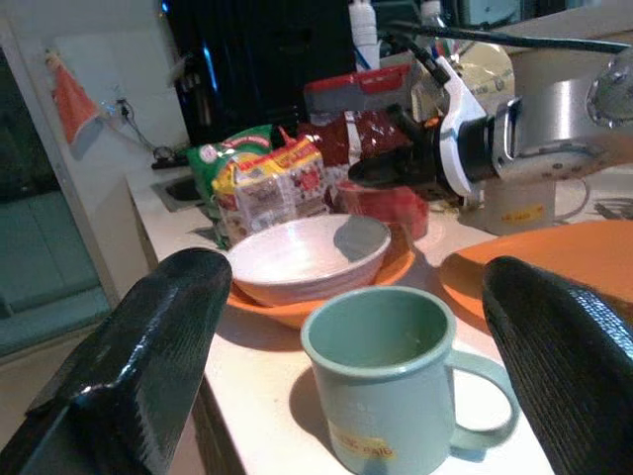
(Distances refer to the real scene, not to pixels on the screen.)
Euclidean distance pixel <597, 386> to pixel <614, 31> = 22.9 in.
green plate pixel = Not found.
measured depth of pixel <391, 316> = 10.4 in.
